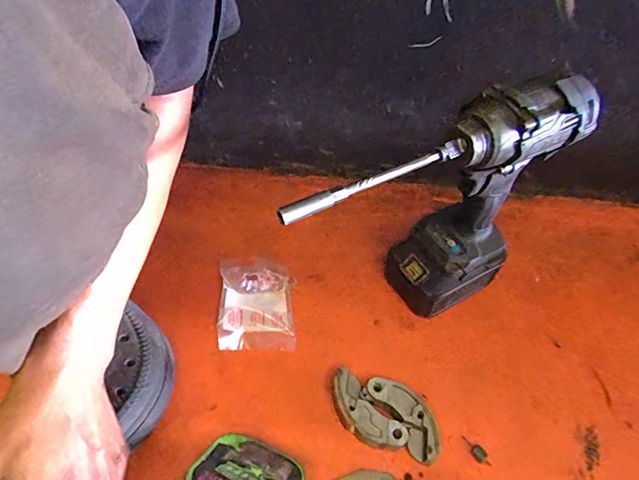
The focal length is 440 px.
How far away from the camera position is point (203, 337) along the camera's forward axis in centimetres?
46.1

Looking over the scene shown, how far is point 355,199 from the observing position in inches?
23.75

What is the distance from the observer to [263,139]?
0.577 meters

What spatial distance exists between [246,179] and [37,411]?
1.288ft

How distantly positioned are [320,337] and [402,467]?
149 millimetres

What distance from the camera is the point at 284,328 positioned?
0.464 metres

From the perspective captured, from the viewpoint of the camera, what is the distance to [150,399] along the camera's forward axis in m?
0.380

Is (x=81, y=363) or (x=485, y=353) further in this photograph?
(x=485, y=353)

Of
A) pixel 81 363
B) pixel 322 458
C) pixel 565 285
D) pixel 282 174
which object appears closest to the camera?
pixel 81 363

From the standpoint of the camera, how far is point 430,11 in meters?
0.438

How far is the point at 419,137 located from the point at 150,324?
382 millimetres

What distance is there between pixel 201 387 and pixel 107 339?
13.2 centimetres

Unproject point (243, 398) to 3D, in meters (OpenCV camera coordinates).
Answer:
(-0.074, 0.153, 0.420)

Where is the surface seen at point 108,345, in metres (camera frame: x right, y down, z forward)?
(-0.157, 0.078, 0.325)

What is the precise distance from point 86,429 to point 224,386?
0.154 meters

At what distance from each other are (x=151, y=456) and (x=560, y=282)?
48.9 centimetres

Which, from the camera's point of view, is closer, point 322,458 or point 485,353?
point 322,458

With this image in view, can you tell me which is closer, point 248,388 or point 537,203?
point 248,388

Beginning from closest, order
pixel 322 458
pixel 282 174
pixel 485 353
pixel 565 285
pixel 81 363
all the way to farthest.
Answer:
1. pixel 81 363
2. pixel 322 458
3. pixel 485 353
4. pixel 565 285
5. pixel 282 174

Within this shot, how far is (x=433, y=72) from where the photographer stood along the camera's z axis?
0.477m

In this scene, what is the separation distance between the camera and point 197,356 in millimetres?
449

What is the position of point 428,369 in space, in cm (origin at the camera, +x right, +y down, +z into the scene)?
(11.4, 13.5, 45.5)

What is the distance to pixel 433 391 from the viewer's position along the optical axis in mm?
438
